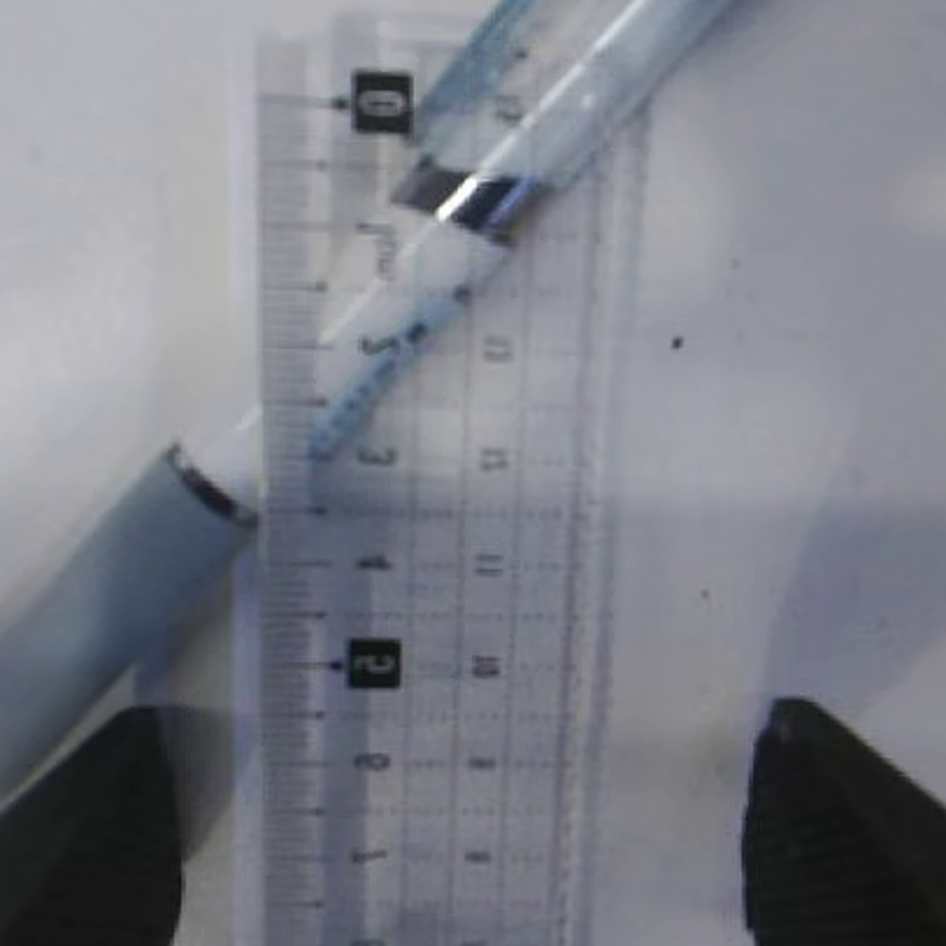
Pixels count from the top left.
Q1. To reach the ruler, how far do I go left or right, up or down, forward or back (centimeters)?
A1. 0.2 cm left, then 2.3 cm up, then 0.2 cm back

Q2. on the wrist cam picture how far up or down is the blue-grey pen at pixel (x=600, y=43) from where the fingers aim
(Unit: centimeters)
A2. 6.8 cm up

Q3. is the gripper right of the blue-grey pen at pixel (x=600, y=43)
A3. nope

